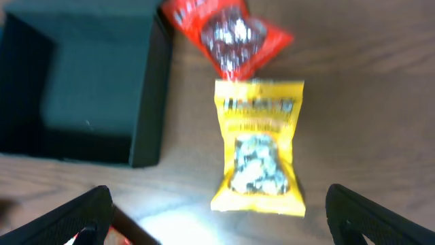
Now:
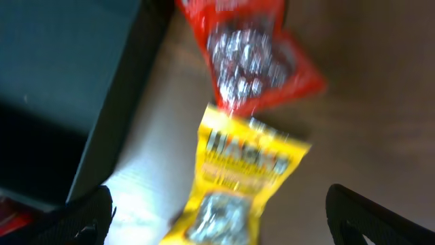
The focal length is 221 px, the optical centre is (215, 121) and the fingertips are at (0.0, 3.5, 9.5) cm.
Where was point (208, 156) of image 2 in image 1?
[227, 114]
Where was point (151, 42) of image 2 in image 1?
[164, 52]
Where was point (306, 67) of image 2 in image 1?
[274, 30]
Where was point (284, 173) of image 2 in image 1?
[293, 109]
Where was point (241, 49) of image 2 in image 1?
[225, 33]
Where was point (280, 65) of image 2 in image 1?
[255, 34]
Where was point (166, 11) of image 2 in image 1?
[169, 33]
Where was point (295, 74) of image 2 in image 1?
[268, 37]
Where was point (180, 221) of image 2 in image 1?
[223, 181]
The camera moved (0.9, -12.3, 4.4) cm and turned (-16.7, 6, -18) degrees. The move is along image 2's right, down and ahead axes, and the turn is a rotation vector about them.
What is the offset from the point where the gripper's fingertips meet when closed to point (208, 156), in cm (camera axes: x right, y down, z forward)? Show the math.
Match in image 1: (227, 114)
Lens distortion: small
With the camera's turn undone = (227, 114) rotated by (16.7, -6, 18) degrees = (216, 49)
Disparity in y = 49 - 156 = -107 px
Pixels from centre = 49 - 121 = -72 px
Depth = (focal length * move down - pixels from centre * move ahead) / disparity = (221 * (-12.3) - (-72) * 4.4) / (-107) = (-2718.3 - (-316.8)) / (-107) = -2401.5 / (-107) = 22.4 cm
Right of the camera = (x - centre x) * depth / focal length = (208 - 215) * 22.4 / 221 = -0.7 cm
Down from the camera = (y - centre y) * depth / focal length = (156 - 121) * 22.4 / 221 = 3.5 cm
Offset = (right, down, depth) - fingertips = (-0.7, 3.5, 22.4) - (0.0, 3.5, 9.5) = (-0.7, 0.0, 12.9) cm
Between the fingers? no
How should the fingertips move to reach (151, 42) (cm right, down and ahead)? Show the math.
Match in image 1: (164, 52)
Lens distortion: small
With the camera's turn undone = (164, 52) rotated by (16.7, -6, 18) degrees = (169, -51)
Disparity in y = -51 - 42 = -93 px
Pixels from centre = -51 - 121 = -172 px
Depth = (focal length * move down - pixels from centre * move ahead) / disparity = (221 * (-12.3) - (-172) * 4.4) / (-93) = (-2718.3 - (-756.8)) / (-93) = -1961.5 / (-93) = 21.1 cm
Right of the camera = (x - centre x) * depth / focal length = (151 - 215) * 21.1 / 221 = -6.1 cm
Down from the camera = (y - centre y) * depth / focal length = (42 - 121) * 21.1 / 221 = -7.5 cm
Offset = (right, down, depth) - fingertips = (-6.1, -7.5, 21.1) - (0.0, 3.5, 9.5) = (-6.1, -11.0, 11.6) cm
Between the fingers? no
